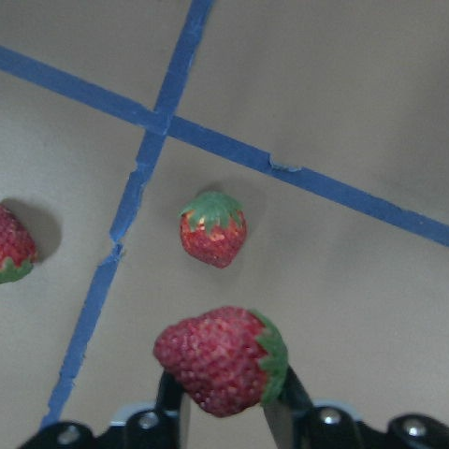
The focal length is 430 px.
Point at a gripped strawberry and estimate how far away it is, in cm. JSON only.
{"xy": [225, 354], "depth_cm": 12.1}
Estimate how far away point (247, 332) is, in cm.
12.5
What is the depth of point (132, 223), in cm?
21.3
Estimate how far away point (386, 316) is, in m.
0.228
